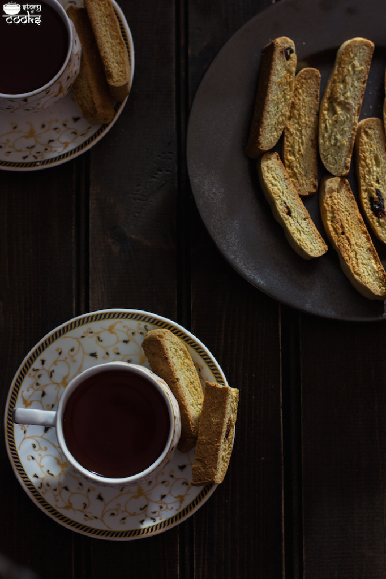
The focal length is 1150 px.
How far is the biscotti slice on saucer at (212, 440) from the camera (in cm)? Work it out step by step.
Edge pixels: (223, 386), (208, 484)
Actual size ≈ 6.6 cm
Size in the image = √((223 - 208)² + (484 - 386)²) = 99 px
Depth = focal length · actual size / size in the image = 1150 · 6.6 / 99 = 76.7 cm
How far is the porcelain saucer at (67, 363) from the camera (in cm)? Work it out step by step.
Edge pixels: (114, 309), (114, 539)
Actual size ≈ 15.4 cm
Size in the image = 539 - 309 = 230 px
Depth = focal length · actual size / size in the image = 1150 · 15.4 / 230 = 77.0 cm
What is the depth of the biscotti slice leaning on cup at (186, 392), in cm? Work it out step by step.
Edge pixels: (151, 330), (192, 447)
Actual size ≈ 8.3 cm
Size in the image = √((192 - 151)² + (447 - 330)²) = 124 px
Depth = focal length · actual size / size in the image = 1150 · 8.3 / 124 = 77.0 cm
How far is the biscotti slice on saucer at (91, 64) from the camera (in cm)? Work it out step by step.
Edge pixels: (68, 8), (100, 124)
Actual size ≈ 8.3 cm
Size in the image = √((100 - 68)² + (124 - 8)²) = 120 px
Depth = focal length · actual size / size in the image = 1150 · 8.3 / 120 = 79.5 cm
